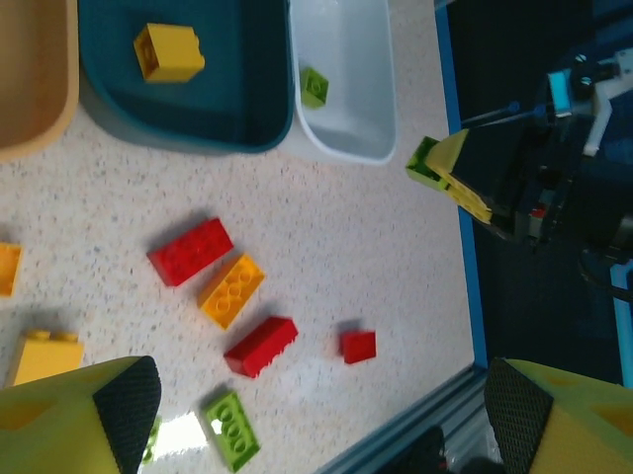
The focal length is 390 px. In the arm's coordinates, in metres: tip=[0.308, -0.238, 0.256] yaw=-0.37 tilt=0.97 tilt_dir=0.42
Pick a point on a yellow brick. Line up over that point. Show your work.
Yellow brick: pixel (43, 355)
Going straight down, the gripper lands at: (69, 323)
Offset right in the image ≈ -0.019 m
Offset up in the image ≈ -0.017 m
Image right, in the arm's axes = (cos(yaw), sin(yaw)) = (cos(-0.37), sin(-0.37)) = (0.932, -0.362)
Image up, in the arm's axes = (-sin(yaw), cos(yaw)) = (0.362, 0.932)
Move = offset right × image right + offset up × image up = -0.019 × (0.932, -0.362) + (-0.017) × (0.362, 0.932) = (-0.024, -0.009) m
Target = tip + move = (0.308, -0.238) + (-0.024, -0.009) = (0.284, -0.247) m
Distance to move = √((-0.024)² + (-0.009)²) = 0.026 m
Lined up already (within 0.02 m)? 0.026 ≥ 0.02, so no
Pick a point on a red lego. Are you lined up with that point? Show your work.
Red lego: pixel (201, 246)
Going straight down, the gripper lands at: (69, 323)
Offset right in the image ≈ 0.085 m
Offset up in the image ≈ 0.060 m
Image right, in the arm's axes = (cos(yaw), sin(yaw)) = (cos(-0.37), sin(-0.37)) = (0.932, -0.362)
Image up, in the arm's axes = (-sin(yaw), cos(yaw)) = (0.362, 0.932)
Move = offset right × image right + offset up × image up = 0.085 × (0.932, -0.362) + 0.060 × (0.362, 0.932) = (0.101, 0.025) m
Target = tip + move = (0.308, -0.238) + (0.101, 0.025) = (0.409, -0.213) m
Distance to move = √(0.101² + 0.025²) = 0.104 m
Lined up (within 0.02 m)? 0.104 ≥ 0.02, so no
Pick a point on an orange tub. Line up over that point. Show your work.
Orange tub: pixel (38, 29)
Going straight down, the gripper lands at: (69, 323)
Offset right in the image ≈ -0.040 m
Offset up in the image ≈ 0.196 m
Image right, in the arm's axes = (cos(yaw), sin(yaw)) = (cos(-0.37), sin(-0.37)) = (0.932, -0.362)
Image up, in the arm's axes = (-sin(yaw), cos(yaw)) = (0.362, 0.932)
Move = offset right × image right + offset up × image up = -0.040 × (0.932, -0.362) + 0.196 × (0.362, 0.932) = (0.034, 0.197) m
Target = tip + move = (0.308, -0.238) + (0.034, 0.197) = (0.342, -0.041) m
Distance to move = √(0.034² + 0.197²) = 0.200 m
Lined up already (within 0.02 m)? 0.200 ≥ 0.02, so no
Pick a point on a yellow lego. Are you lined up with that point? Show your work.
Yellow lego: pixel (168, 48)
Going straight down, the gripper lands at: (69, 323)
Offset right in the image ≈ 0.038 m
Offset up in the image ≈ 0.208 m
Image right, in the arm's axes = (cos(yaw), sin(yaw)) = (cos(-0.37), sin(-0.37)) = (0.932, -0.362)
Image up, in the arm's axes = (-sin(yaw), cos(yaw)) = (0.362, 0.932)
Move = offset right × image right + offset up × image up = 0.038 × (0.932, -0.362) + 0.208 × (0.362, 0.932) = (0.111, 0.180) m
Target = tip + move = (0.308, -0.238) + (0.111, 0.180) = (0.419, -0.058) m
Distance to move = √(0.111² + 0.180²) = 0.211 m
Lined up (within 0.02 m)? 0.211 ≥ 0.02, so no
